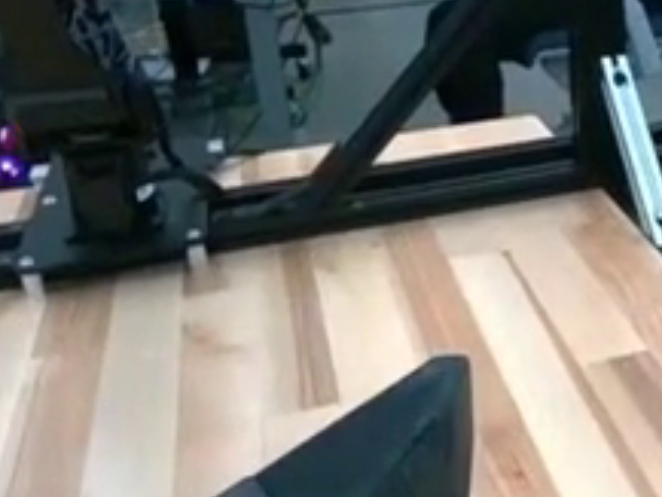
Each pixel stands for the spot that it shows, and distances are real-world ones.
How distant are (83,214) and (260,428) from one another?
0.26 metres

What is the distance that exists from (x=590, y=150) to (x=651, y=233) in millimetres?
106

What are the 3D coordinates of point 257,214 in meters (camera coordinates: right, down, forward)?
(-0.049, -0.025, 0.757)

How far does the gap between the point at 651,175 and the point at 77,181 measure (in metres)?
0.40

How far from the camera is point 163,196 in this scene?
779mm

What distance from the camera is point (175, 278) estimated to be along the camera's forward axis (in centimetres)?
73.2

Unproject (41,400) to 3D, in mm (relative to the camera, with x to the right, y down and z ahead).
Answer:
(-157, 86, 617)

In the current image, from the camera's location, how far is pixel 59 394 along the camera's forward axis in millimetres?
621

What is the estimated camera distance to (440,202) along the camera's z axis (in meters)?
0.76

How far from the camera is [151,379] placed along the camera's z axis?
61.8 centimetres

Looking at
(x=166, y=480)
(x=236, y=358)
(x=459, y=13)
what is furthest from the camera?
(x=459, y=13)

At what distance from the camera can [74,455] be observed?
0.56 metres

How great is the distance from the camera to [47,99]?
2.220 feet

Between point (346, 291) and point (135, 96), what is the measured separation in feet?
0.61

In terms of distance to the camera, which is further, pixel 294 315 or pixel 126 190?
pixel 126 190

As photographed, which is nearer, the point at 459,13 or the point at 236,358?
the point at 236,358

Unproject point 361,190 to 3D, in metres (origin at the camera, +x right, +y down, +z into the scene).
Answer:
(0.026, -0.045, 0.776)

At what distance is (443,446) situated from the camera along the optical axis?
0.301 ft

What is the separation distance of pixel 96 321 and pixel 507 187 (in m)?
0.30

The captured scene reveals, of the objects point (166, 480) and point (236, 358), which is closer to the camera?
point (166, 480)

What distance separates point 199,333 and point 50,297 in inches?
5.06

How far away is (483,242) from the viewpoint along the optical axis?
0.71 metres

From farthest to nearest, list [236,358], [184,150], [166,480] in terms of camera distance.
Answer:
1. [184,150]
2. [236,358]
3. [166,480]
